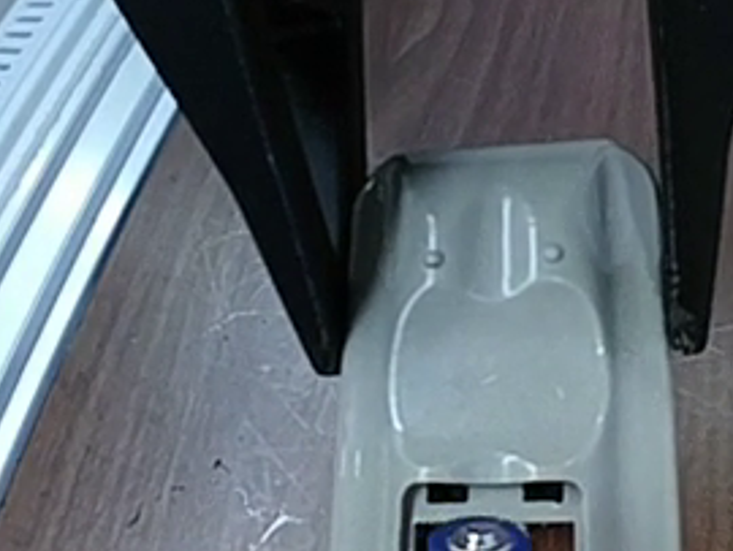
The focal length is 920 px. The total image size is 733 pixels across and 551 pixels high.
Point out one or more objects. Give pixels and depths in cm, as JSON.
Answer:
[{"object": "remote", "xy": [500, 365], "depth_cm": 12.3}]

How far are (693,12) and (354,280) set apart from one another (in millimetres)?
64

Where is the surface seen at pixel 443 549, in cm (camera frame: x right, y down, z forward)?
(0.7, 2.8, 9.1)

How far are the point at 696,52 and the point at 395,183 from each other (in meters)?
0.05

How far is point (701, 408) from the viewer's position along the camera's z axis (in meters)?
0.27

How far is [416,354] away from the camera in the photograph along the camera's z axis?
127mm

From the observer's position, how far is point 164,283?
0.33 metres

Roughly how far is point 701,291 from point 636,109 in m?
0.23

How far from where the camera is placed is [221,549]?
0.28 m

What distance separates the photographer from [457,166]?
0.454 feet

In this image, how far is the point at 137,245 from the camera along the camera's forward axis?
0.34 metres

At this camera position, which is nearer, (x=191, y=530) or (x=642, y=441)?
(x=642, y=441)

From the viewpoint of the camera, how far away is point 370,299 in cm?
13.5

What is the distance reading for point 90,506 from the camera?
290mm

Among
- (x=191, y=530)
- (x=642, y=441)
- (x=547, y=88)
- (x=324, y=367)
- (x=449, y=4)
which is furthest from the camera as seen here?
(x=449, y=4)

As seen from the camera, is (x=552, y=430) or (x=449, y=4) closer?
(x=552, y=430)

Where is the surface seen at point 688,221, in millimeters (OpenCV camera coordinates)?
(43, -7, 119)

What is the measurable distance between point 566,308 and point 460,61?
256 mm
